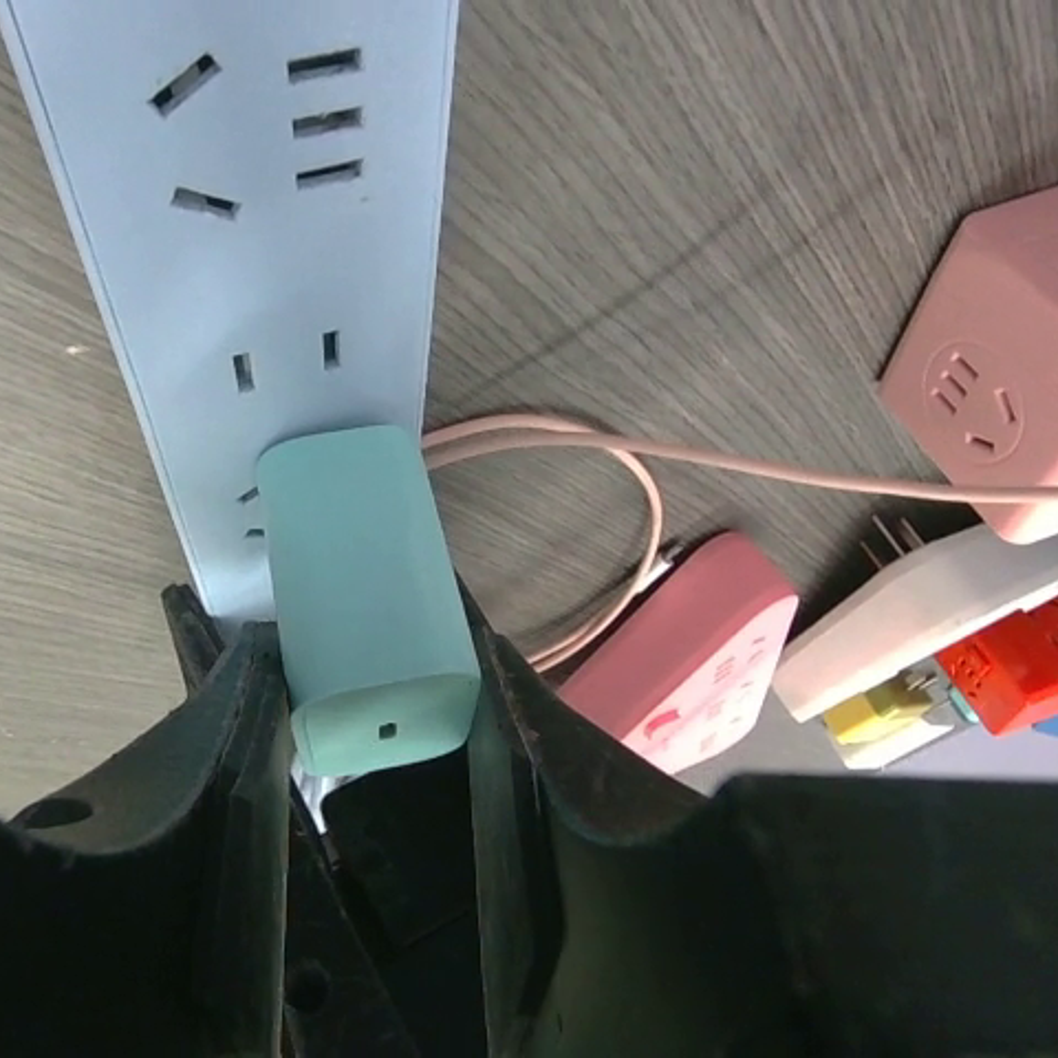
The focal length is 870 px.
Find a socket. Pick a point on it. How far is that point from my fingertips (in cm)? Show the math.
Where the fingertips would meet: pixel (384, 640), depth ≈ 14.9 cm
Socket: pixel (997, 373), depth ≈ 19.9 cm
Forward = object depth − fingertip depth = 19.9 − 14.9 = 5.0 cm
Right of the fingertips ≈ 14.2 cm
Down from the fingertips ≈ -5.6 cm
Straight-line distance = √(forward² + right² + down²) = √(5.0² + 14.2² + (-5.6)²) = 16.1 cm
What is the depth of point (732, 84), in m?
0.152
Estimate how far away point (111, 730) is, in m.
0.270
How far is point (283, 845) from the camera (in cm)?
13.1
